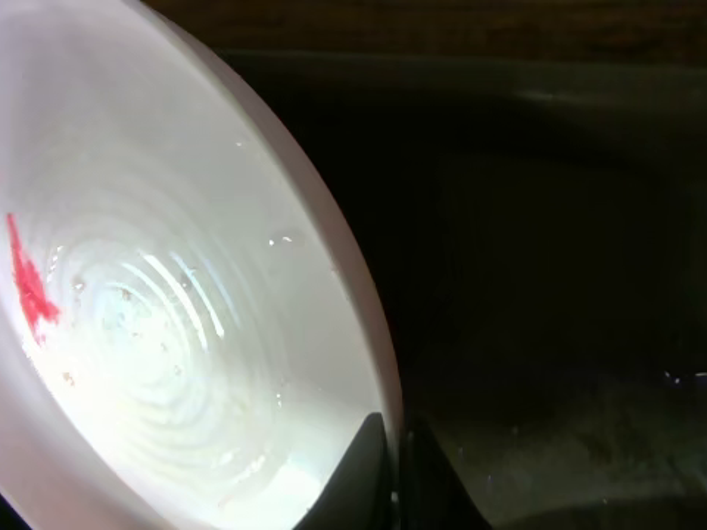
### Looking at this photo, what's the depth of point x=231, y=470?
about 0.144 metres

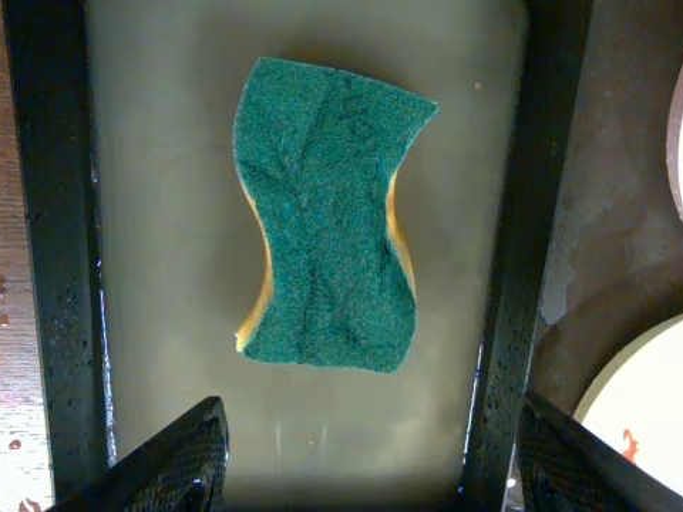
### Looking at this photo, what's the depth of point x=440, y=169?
about 0.201 metres

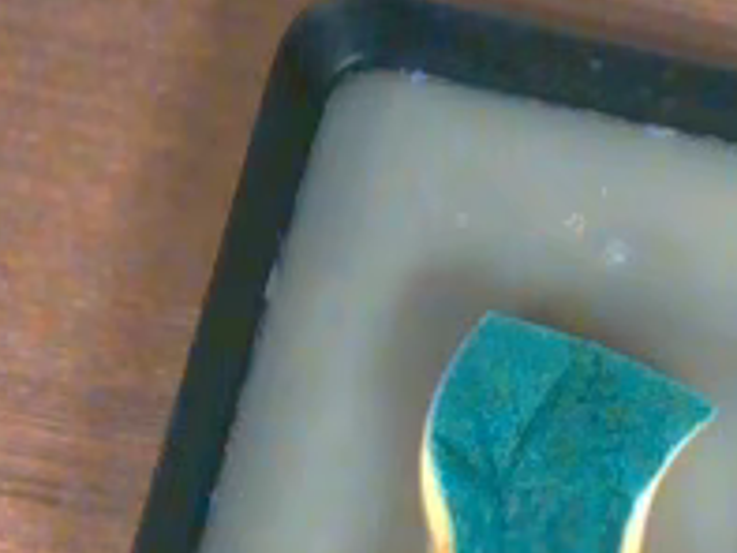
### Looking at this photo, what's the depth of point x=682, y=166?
about 0.359 metres

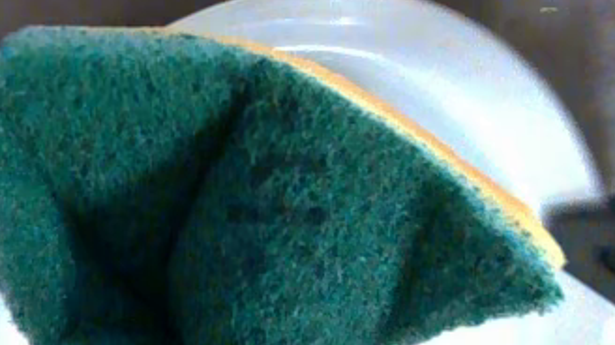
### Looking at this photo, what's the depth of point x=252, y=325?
about 0.071 metres

